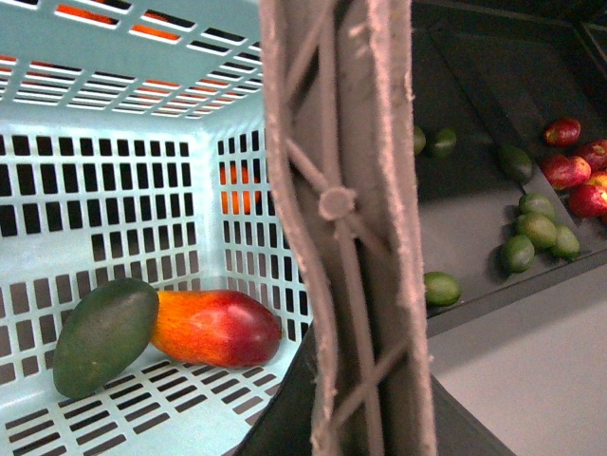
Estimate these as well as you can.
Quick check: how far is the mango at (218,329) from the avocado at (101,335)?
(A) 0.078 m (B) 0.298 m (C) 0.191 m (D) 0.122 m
(A)

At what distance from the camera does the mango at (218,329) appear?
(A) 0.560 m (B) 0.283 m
(B)

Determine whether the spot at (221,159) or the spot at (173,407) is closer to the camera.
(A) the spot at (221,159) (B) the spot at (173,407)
(B)

